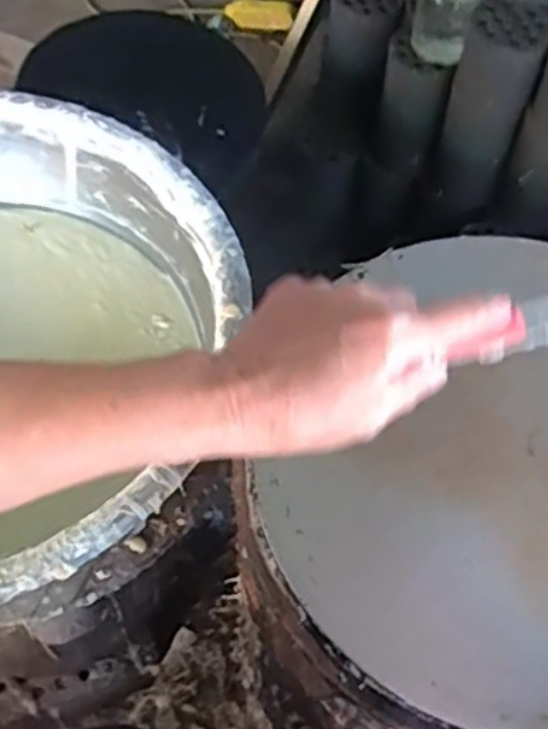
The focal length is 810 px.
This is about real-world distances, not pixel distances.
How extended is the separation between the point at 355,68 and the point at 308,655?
36.49 inches

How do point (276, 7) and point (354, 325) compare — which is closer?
point (354, 325)

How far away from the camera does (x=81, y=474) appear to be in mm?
329

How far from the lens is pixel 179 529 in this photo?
0.842 metres

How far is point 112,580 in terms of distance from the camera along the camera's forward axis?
31.91 inches

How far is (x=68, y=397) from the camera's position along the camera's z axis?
1.080 feet

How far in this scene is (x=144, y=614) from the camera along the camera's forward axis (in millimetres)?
1222

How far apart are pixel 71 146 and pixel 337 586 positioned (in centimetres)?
62.7

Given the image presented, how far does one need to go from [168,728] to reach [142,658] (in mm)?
101

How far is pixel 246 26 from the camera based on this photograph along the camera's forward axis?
2.043 m

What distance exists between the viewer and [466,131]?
1083 mm

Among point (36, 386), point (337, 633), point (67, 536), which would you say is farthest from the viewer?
point (67, 536)

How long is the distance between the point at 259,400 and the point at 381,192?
3.168ft

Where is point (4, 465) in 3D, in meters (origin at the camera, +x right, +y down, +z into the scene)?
(-0.103, 0.039, 0.317)

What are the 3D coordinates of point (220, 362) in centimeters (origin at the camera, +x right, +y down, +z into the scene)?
(-2.3, -0.1, 35.2)

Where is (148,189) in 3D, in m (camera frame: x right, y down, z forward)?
(-0.137, -0.191, 0.907)

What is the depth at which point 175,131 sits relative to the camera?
3.586ft

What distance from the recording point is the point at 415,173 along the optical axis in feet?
3.897

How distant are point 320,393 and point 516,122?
2.701 feet

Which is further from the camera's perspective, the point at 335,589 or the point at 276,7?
the point at 276,7

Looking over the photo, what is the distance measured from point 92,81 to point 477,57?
1.636 feet

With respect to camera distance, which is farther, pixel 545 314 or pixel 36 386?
pixel 545 314

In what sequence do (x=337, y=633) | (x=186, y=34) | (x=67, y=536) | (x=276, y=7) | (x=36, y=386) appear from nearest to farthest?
(x=36, y=386) → (x=337, y=633) → (x=67, y=536) → (x=186, y=34) → (x=276, y=7)
